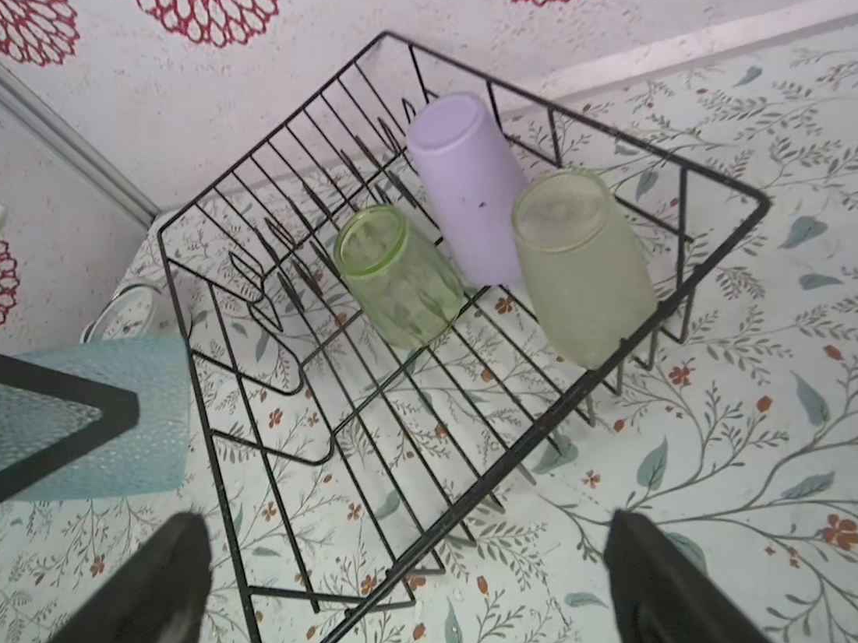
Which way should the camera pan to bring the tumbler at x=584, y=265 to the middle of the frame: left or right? Right
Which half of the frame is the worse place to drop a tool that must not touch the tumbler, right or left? Right
